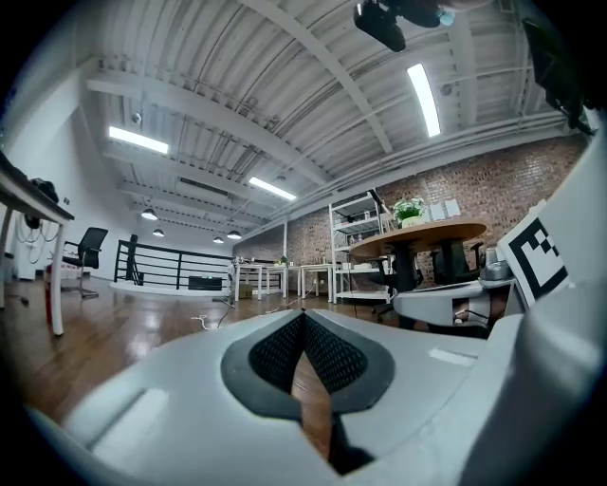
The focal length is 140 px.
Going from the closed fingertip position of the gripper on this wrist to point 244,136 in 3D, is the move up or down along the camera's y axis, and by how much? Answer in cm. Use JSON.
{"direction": "up", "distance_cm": 173.1}

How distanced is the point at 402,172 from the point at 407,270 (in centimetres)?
286.5

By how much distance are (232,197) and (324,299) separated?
404.0cm

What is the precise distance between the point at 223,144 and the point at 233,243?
5.026 metres

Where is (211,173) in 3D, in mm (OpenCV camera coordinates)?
(-2354, -1691, 3114)

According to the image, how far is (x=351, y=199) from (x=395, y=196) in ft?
3.534

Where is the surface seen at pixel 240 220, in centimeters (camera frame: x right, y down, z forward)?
(-256.7, -75.6, 558.6)

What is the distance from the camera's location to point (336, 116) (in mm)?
1948

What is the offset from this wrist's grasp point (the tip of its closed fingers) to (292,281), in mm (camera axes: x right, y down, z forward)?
(-329, 1284, 4270)

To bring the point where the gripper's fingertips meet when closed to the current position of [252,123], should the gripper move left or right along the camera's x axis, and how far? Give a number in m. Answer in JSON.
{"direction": "left", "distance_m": 0.857}

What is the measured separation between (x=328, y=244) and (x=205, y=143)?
3643mm

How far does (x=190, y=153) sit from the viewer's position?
238.9 cm

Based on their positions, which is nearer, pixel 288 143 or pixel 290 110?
pixel 290 110

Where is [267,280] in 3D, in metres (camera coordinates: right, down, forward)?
(-0.952, 1.136, 3.759)

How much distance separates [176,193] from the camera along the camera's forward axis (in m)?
3.698

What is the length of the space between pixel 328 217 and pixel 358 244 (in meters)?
3.044

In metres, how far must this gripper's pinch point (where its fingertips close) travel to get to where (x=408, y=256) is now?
0.902

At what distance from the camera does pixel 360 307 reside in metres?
2.081

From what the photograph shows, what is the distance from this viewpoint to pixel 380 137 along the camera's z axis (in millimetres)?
1979

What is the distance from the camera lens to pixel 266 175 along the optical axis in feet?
11.314

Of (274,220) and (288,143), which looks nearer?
(288,143)

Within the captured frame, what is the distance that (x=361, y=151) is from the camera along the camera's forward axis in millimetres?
2671

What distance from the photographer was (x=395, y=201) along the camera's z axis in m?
2.587

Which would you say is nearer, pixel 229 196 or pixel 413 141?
pixel 413 141

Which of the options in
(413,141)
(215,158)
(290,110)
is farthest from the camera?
(215,158)

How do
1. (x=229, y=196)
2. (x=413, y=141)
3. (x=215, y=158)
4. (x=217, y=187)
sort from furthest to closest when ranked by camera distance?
1. (x=229, y=196)
2. (x=217, y=187)
3. (x=215, y=158)
4. (x=413, y=141)

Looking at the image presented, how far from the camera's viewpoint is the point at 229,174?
3.293 m
